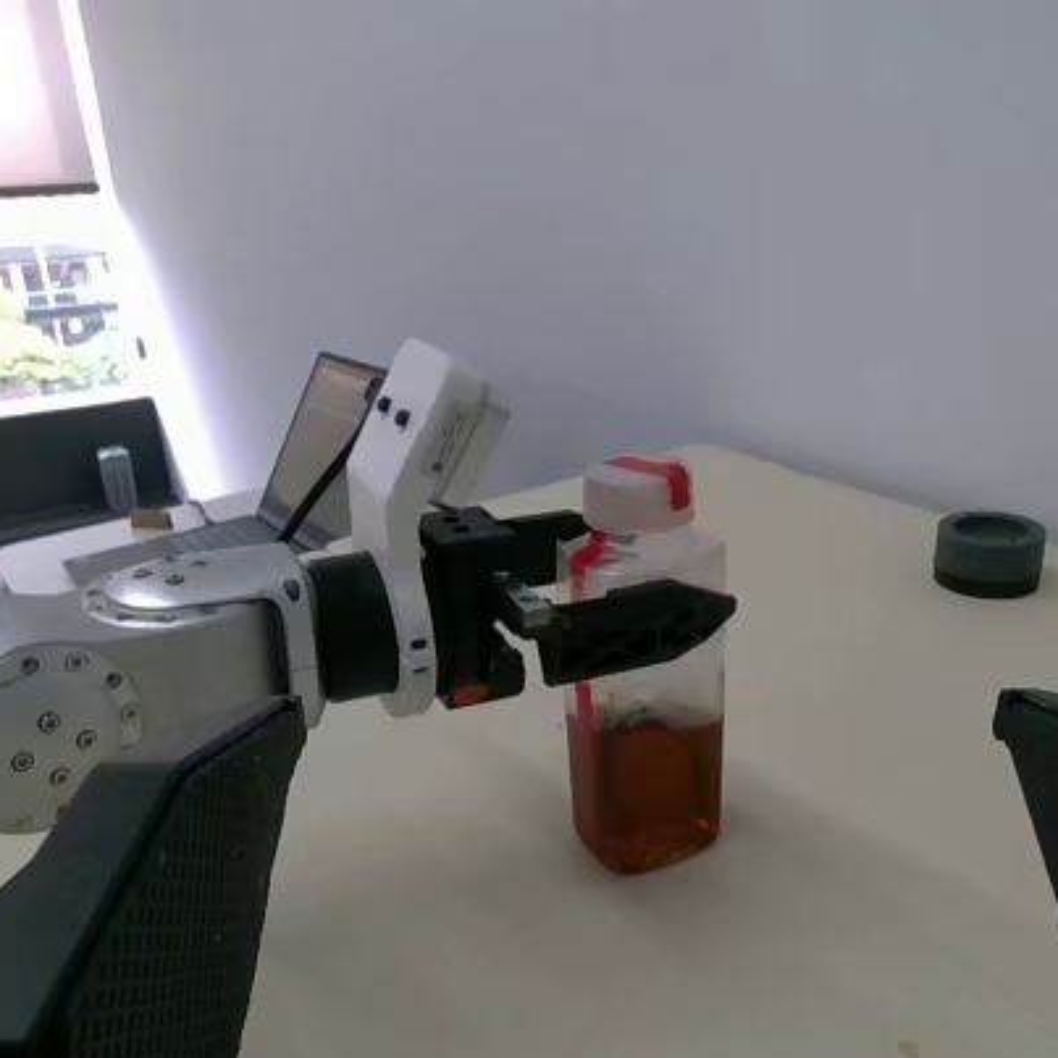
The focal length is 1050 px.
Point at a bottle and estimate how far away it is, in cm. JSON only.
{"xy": [647, 728], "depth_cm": 37.1}
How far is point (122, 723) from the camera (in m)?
0.266
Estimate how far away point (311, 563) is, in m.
0.313
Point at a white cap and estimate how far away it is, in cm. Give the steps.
Pixel: (634, 492)
Opposite edges: (584, 493), (691, 493)
Size in the image = 691 − 584 = 107 px
Real size ≈ 3.4 cm
Distance = focal length × real size / size in the image = 1050 × 3.4 / 107 = 33.4 cm
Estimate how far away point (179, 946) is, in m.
0.071
